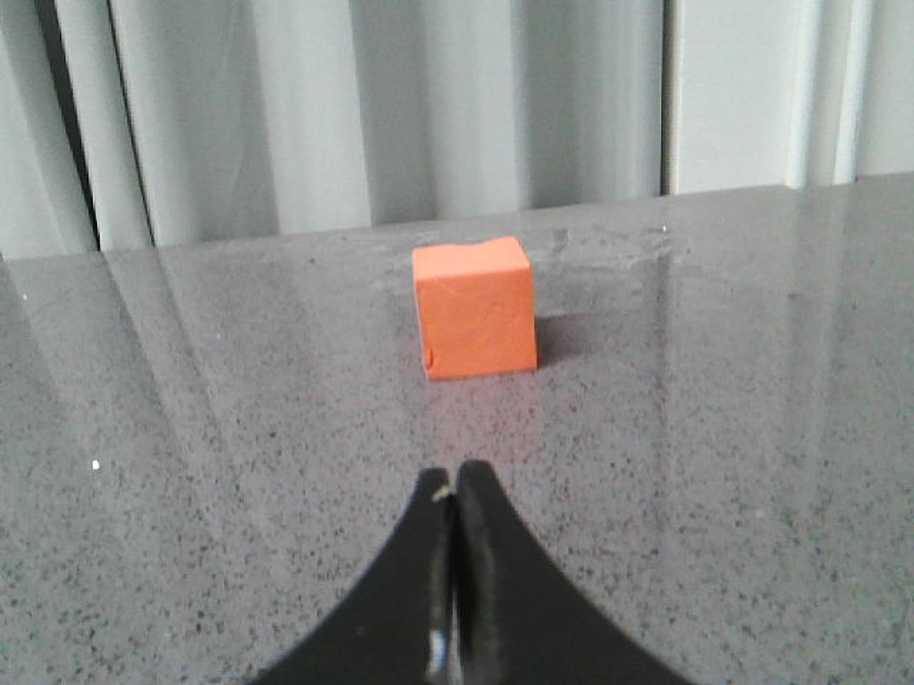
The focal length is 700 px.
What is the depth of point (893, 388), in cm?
31.5
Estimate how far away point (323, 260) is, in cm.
63.7
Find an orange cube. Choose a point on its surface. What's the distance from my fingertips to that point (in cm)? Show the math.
Where the fingertips would meet: pixel (466, 517), depth ~ 11.7 cm
Orange cube: pixel (474, 288), depth ~ 35.5 cm
Forward = object depth - fingertip depth = 35.5 - 11.7 = 23.8 cm
Right of the fingertips ~ 0.6 cm
Down from the fingertips ~ -5.1 cm
Total distance = sqrt(forward**2 + right**2 + down**2) = sqrt(23.8**2 + 0.6**2 + (-5.1)**2) = 24.3 cm
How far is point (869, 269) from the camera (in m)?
0.456
